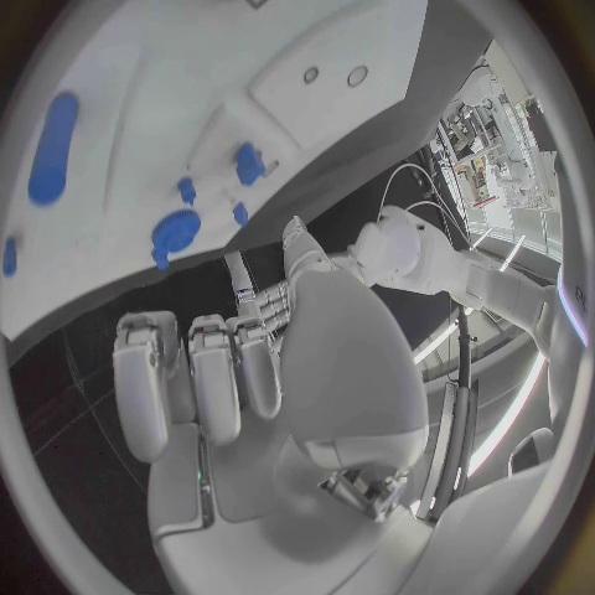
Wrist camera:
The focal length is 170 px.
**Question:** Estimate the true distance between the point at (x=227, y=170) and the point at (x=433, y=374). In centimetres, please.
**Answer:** 409.8 centimetres

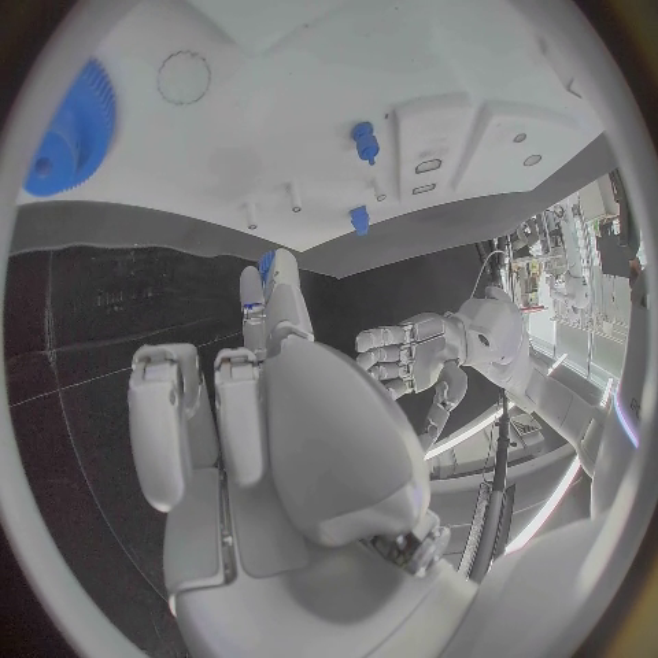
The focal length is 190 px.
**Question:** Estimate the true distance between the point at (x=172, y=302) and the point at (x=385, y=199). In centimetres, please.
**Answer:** 62.0 centimetres

